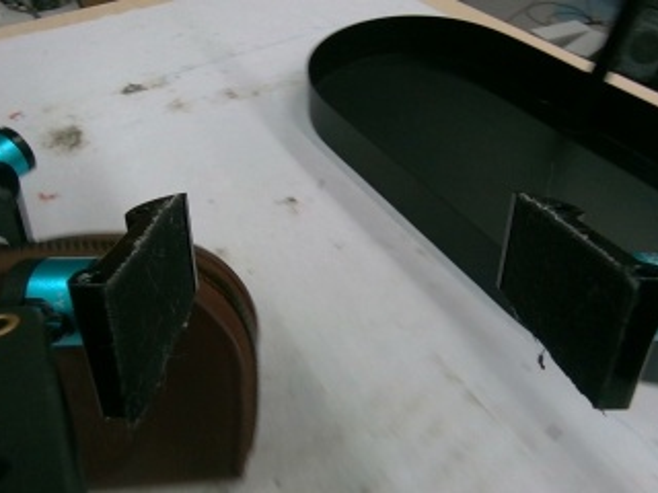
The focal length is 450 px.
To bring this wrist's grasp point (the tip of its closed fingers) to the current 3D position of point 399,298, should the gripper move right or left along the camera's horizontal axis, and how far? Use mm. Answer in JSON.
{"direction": "right", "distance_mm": 28}

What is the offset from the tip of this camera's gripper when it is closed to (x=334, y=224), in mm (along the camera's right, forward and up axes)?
(-2, 122, 18)

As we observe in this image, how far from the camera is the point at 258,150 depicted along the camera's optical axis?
0.274 m

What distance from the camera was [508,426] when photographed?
168mm

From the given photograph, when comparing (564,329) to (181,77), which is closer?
(564,329)

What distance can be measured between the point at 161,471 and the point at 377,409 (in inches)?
3.11

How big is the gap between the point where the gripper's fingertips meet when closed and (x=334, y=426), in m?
0.081

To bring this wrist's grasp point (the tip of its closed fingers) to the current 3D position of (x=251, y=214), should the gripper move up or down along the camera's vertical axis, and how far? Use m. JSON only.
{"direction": "up", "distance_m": 0.023}

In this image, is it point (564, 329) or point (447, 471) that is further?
point (447, 471)

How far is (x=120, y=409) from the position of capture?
0.238ft

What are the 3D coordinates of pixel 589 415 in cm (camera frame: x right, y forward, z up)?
(9.8, 17.2, -6.4)

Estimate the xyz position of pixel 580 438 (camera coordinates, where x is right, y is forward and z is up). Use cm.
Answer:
(9.2, 16.6, -7.1)

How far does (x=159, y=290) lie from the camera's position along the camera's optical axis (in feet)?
0.277

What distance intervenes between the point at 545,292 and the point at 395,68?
0.944 ft

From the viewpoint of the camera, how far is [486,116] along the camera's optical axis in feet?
0.988

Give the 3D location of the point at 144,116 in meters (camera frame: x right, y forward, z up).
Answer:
(-0.125, 0.298, 0.089)

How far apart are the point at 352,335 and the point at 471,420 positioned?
5.6 cm

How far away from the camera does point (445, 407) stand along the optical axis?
173 millimetres

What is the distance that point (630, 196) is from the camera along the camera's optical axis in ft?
0.827

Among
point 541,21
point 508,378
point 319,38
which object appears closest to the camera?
point 508,378

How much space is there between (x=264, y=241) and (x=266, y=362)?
0.066 meters

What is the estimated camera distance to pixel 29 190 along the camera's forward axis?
0.248 metres

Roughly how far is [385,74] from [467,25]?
0.067m

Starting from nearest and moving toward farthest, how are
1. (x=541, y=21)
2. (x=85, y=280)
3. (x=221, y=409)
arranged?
(x=85, y=280) < (x=221, y=409) < (x=541, y=21)

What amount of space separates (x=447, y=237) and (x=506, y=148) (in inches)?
3.99

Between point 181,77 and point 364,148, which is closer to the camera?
point 364,148

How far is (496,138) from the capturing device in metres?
0.285
